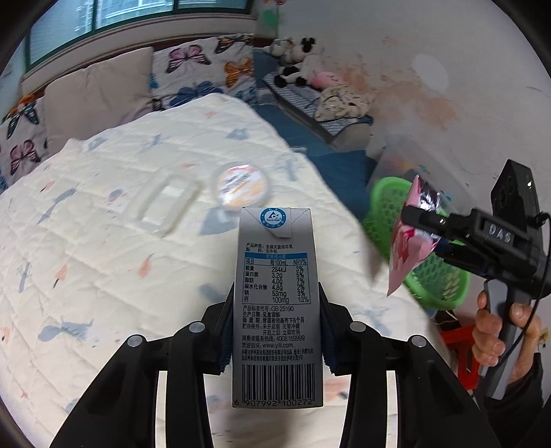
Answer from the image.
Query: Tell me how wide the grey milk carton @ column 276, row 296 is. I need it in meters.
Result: 0.041 m
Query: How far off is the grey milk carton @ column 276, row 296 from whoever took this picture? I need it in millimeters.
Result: 97 mm
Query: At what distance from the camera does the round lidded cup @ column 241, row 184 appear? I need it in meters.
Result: 0.233 m
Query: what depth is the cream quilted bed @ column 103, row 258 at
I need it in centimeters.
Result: 17.6 cm
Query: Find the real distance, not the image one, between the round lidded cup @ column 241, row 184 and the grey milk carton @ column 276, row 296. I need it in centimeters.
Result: 16.4 cm
